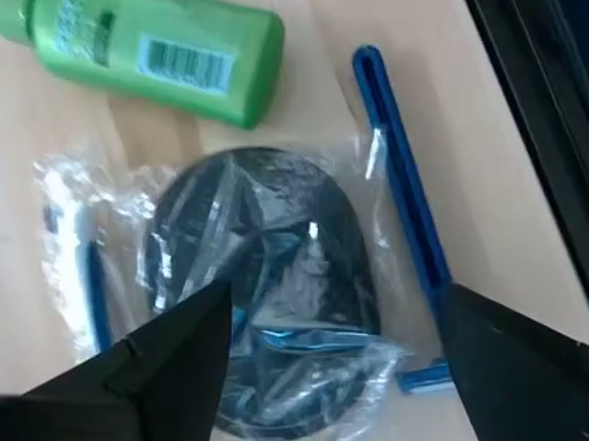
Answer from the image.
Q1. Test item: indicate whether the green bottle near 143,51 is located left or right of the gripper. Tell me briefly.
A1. Should be left.

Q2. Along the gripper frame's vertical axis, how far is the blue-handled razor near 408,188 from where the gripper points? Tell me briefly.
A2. Should be 0.014 m up.

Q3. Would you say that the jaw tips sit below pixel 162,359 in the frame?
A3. No.

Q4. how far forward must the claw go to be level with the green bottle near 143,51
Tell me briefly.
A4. 0.064 m forward.

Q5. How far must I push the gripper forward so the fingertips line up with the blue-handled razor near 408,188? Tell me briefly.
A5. About 0.061 m along the axis.

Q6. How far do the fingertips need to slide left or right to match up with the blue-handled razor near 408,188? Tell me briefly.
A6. Just about 0.031 m to the right.

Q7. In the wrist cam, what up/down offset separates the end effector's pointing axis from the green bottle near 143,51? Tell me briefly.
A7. Approximately 0.060 m up.

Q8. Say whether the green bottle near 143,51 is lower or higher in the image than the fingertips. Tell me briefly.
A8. The green bottle near 143,51 is higher in the image.

